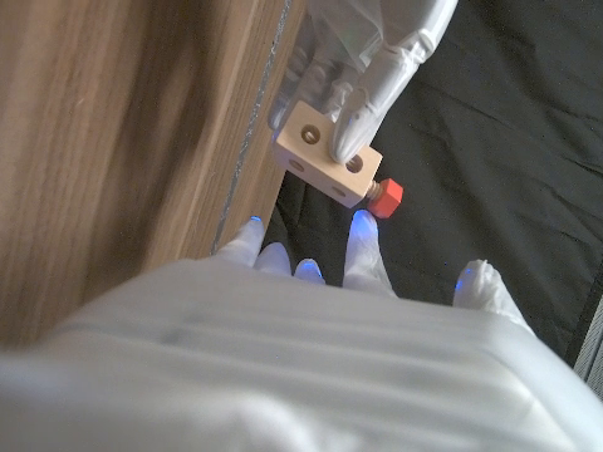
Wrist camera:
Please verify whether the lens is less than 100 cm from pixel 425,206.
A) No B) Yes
B
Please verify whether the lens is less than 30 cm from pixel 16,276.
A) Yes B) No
A
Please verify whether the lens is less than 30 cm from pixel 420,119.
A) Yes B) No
B
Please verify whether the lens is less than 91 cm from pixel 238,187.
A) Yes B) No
A
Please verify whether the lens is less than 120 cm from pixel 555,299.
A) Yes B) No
A
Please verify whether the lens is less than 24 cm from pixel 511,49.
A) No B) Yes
A
